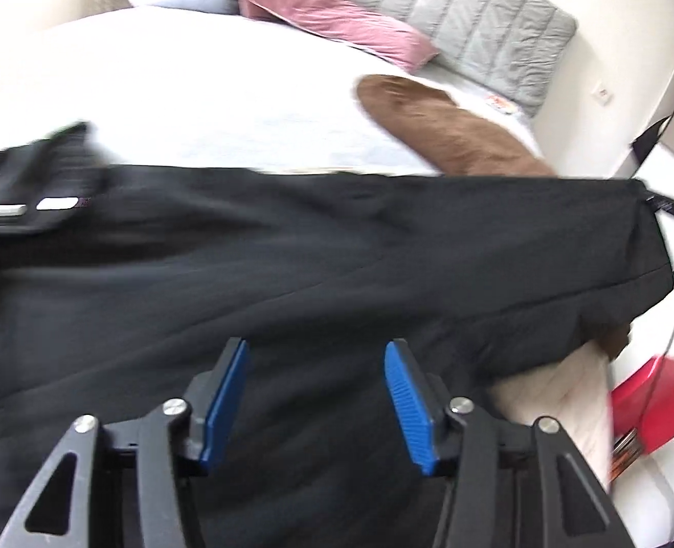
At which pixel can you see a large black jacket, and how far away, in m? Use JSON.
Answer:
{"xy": [277, 274], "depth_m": 0.192}

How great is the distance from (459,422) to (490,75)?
138.0 centimetres

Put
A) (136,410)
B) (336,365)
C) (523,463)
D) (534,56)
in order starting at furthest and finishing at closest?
1. (534,56)
2. (336,365)
3. (136,410)
4. (523,463)

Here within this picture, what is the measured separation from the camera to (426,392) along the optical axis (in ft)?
0.271

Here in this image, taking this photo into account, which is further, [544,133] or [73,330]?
[544,133]

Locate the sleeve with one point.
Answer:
(559, 233)

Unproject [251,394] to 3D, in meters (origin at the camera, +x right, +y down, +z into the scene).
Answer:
(-0.043, 0.061, 0.149)

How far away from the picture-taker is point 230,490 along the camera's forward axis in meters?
0.117

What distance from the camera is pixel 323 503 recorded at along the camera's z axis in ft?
0.409

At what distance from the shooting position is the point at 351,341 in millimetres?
182

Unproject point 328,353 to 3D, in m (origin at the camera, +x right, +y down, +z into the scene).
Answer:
(-0.005, 0.045, 0.175)

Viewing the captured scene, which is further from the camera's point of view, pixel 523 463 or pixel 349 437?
pixel 349 437

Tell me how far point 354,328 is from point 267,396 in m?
0.065

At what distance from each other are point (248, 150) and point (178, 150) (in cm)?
7.6

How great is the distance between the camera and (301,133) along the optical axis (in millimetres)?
364

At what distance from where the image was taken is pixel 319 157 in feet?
1.105

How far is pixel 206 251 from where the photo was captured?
0.194m

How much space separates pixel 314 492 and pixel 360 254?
6.07 inches

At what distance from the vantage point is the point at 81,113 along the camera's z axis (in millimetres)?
281

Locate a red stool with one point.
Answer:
(651, 407)
